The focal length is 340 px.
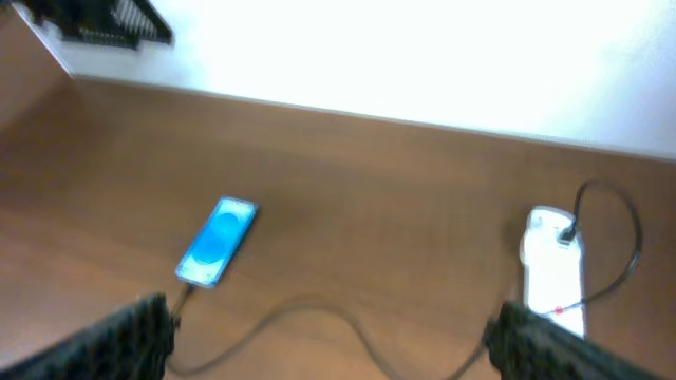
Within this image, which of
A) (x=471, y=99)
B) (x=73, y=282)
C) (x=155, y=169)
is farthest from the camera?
(x=155, y=169)

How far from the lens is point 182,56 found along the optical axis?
0.812 metres

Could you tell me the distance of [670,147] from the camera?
0.599 meters

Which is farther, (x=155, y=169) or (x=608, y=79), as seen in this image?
(x=155, y=169)

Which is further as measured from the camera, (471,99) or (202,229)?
(471,99)

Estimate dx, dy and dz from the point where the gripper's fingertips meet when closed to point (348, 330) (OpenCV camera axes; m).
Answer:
(0.018, 0.162, 0.379)

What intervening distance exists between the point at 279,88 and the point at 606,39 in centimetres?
60.4

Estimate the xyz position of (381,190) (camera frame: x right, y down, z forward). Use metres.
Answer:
(0.084, 0.003, 0.618)

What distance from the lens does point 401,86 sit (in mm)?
683

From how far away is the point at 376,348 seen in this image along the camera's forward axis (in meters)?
0.456

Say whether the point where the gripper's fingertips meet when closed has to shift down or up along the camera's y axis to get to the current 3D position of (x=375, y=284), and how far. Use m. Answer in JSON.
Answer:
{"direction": "down", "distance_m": 0.108}

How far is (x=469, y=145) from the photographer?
2.184 ft

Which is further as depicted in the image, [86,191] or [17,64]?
[17,64]

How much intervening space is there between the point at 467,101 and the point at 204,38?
0.573 m

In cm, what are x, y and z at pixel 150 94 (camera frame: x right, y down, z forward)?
(-47.7, -24.4, 88.1)

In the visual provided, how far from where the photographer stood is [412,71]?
2.125ft

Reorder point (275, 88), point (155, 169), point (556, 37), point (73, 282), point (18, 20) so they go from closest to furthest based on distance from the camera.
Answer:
point (556, 37) < point (73, 282) < point (155, 169) < point (275, 88) < point (18, 20)

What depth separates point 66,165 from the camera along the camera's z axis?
0.744 m

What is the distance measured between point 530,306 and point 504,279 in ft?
0.168

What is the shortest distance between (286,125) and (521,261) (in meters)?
0.518

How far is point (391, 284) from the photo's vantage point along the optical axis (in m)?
0.509

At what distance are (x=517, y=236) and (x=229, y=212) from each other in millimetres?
479

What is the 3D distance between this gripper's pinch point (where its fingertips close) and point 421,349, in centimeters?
41.4

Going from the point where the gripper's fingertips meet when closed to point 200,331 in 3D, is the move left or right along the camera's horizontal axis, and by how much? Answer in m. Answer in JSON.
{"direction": "left", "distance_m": 0.194}

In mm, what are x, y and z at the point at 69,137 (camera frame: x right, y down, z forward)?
(-630, -121, 804)

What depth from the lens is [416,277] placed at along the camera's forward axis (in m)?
0.512

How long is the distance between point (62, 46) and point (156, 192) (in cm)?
60.9
